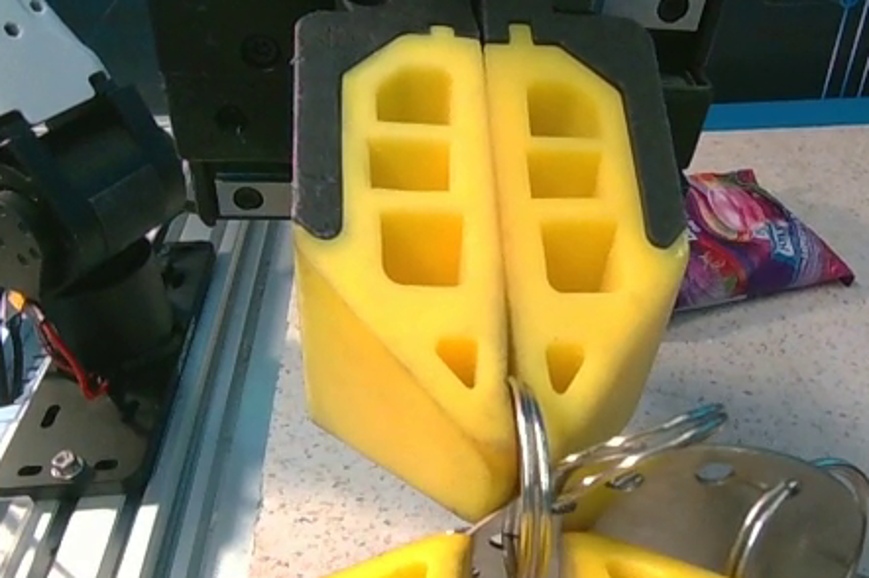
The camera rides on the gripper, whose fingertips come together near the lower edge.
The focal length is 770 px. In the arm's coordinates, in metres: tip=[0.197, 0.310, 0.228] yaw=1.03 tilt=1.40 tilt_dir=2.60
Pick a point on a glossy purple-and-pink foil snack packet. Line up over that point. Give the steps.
Glossy purple-and-pink foil snack packet: pixel (752, 248)
Where the gripper would land: (515, 570)
Error right in the image ≈ 0.156 m
Error up in the image ≈ 0.347 m
Image right, in the arm's axes = (cos(yaw), sin(yaw)) = (cos(1.03), sin(1.03)) = (0.515, 0.857)
Image up, in the arm's axes = (-sin(yaw), cos(yaw)) = (-0.857, 0.515)
Move = error right × image right + error up × image up = 0.156 × (0.515, 0.857) + 0.347 × (-0.857, 0.515) = (-0.217, 0.312) m
New position = tip + move = (0.197, 0.310) + (-0.217, 0.312) = (-0.020, 0.622) m
Distance to move = √((-0.217)² + 0.312²) = 0.380 m
Lined up before the move (within 0.02 m)? 0.380 ≥ 0.02, so no
